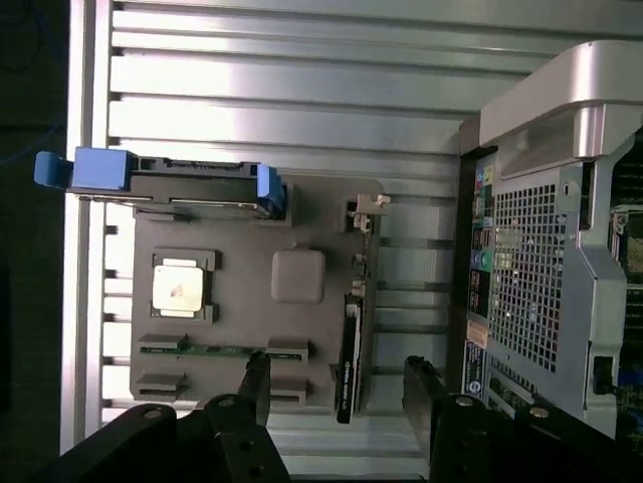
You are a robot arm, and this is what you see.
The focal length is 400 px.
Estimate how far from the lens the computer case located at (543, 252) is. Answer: 0.245 m
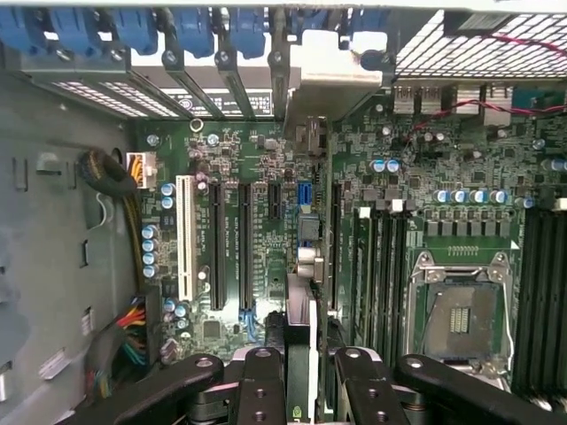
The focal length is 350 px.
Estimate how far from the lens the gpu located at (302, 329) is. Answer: 0.126 m
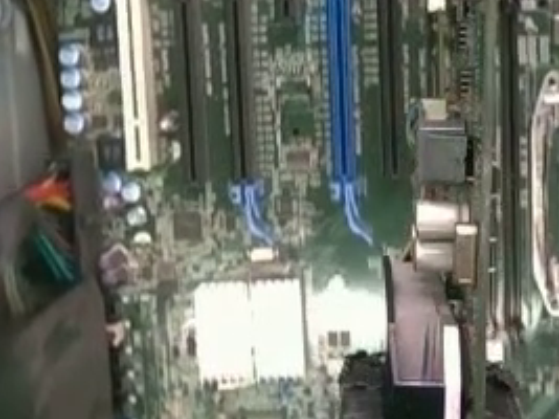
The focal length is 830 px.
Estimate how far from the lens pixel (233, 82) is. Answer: 0.333 m
